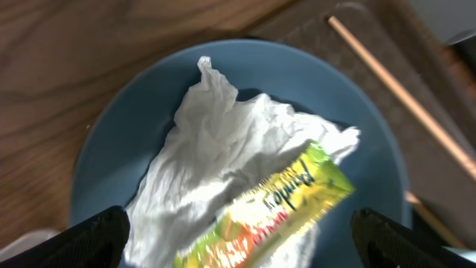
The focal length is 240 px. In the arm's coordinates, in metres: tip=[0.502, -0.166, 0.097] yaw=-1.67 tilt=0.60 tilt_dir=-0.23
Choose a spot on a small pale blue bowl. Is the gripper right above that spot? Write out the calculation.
Small pale blue bowl: at (266, 67)
Going straight down, the gripper lands at: (228, 197)
Error right in the picture ≈ 0.024 m
Error up in the picture ≈ 0.089 m
Picture right, in the arm's axes = (cos(yaw), sin(yaw)) = (cos(-1.67), sin(-1.67)) = (-0.099, -0.995)
Picture up, in the arm's axes = (-sin(yaw), cos(yaw)) = (0.995, -0.099)
Move = error right · picture right + error up · picture up = 0.024 · (-0.099, -0.995) + 0.089 · (0.995, -0.099) = (0.086, -0.033) m
Goal = tip + move = (0.502, -0.166) + (0.086, -0.033) = (0.588, -0.199) m
Length of the move = √(0.086² + (-0.033)²) = 0.092 m
Lined up (within 0.02 m)? 0.092 ≥ 0.02, so no
